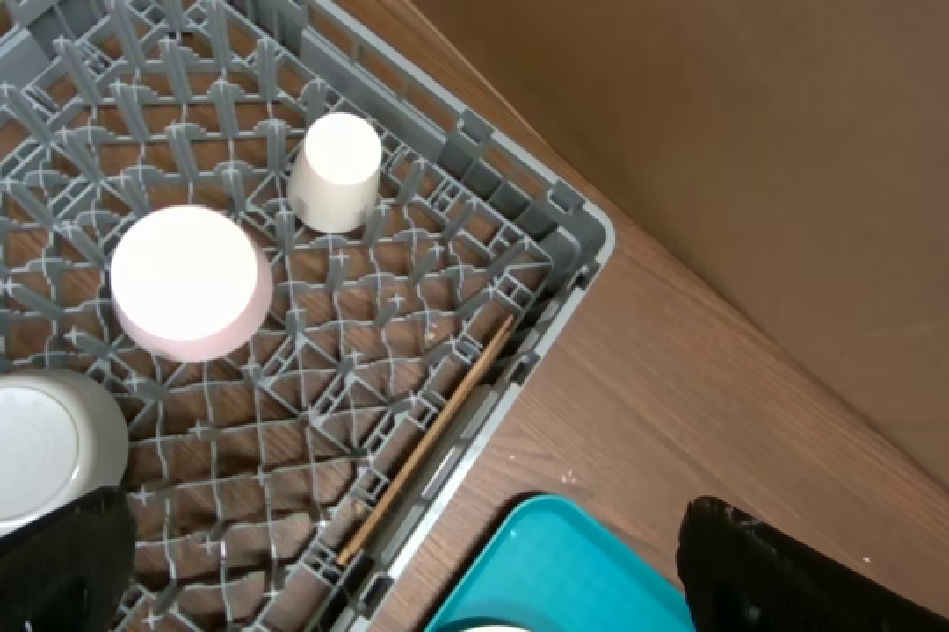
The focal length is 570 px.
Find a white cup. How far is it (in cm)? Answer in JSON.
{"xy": [190, 269], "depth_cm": 40.0}
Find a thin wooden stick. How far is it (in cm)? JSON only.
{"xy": [491, 350], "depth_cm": 50.8}
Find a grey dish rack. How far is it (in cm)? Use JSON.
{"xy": [148, 99], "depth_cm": 50.2}
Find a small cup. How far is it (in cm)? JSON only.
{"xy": [27, 446], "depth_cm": 35.2}
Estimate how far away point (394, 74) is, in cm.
49.6
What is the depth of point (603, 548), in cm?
50.8
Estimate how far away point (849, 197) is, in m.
0.422
